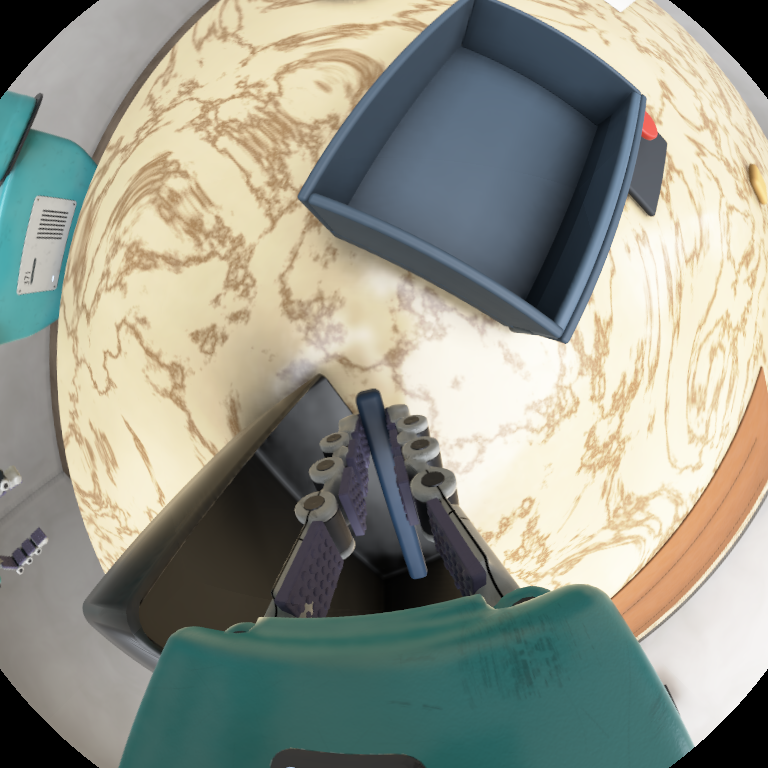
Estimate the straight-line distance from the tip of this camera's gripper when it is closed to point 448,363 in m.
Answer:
0.172

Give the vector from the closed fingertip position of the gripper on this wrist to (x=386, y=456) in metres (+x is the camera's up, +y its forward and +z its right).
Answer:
(-0.010, 0.011, 0.004)

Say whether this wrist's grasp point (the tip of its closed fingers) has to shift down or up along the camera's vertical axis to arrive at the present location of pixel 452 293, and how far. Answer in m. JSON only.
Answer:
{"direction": "up", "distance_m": 0.116}

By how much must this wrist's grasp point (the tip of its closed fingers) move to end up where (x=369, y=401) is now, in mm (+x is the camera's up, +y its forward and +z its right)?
(21, 2, -4)

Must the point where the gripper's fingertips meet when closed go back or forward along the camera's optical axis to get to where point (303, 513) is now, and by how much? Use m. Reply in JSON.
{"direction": "back", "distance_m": 0.062}

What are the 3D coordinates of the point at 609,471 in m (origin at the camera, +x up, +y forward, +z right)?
(-0.134, 0.333, 0.346)

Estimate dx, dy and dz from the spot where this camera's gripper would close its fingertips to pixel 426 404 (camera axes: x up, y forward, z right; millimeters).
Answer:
(8, 162, 49)

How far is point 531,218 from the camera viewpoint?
0.719 feet

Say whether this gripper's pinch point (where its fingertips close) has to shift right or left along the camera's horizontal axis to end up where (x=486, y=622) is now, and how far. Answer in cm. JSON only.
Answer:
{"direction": "right", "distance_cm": 1.8}

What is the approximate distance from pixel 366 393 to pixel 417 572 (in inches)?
5.84

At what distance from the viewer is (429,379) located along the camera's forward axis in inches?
11.83

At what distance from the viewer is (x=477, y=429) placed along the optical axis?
12.43 inches

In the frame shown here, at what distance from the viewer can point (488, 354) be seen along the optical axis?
0.291 meters

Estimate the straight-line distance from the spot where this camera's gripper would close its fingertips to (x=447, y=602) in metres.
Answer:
0.109

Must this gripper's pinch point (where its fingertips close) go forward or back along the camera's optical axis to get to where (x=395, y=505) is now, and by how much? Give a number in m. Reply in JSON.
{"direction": "forward", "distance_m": 0.021}

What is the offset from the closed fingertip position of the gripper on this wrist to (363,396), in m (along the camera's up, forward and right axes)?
(0.024, 0.002, -0.008)

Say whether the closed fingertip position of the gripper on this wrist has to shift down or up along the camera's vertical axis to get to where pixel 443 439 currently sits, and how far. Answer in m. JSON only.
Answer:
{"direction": "down", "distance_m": 0.033}

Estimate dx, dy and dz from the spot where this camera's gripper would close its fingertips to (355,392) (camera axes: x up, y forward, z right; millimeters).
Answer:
(21, 160, -27)
